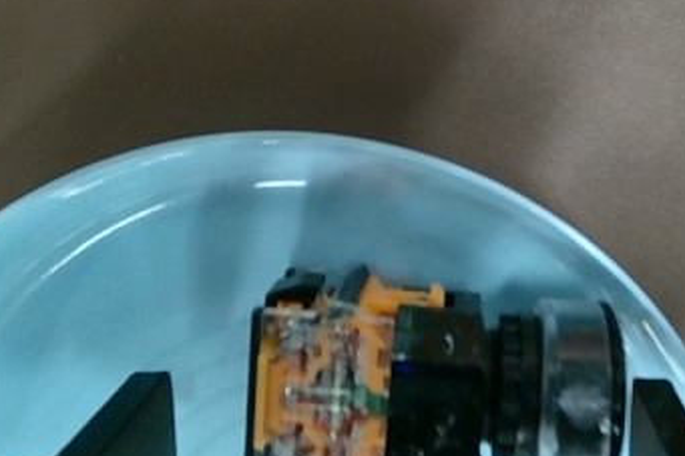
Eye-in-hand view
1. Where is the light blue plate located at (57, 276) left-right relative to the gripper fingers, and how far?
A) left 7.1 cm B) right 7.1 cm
A) left 7.1 cm
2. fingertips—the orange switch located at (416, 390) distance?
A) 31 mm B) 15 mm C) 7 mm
A) 31 mm
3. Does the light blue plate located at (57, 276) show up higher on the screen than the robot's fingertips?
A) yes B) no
A) yes
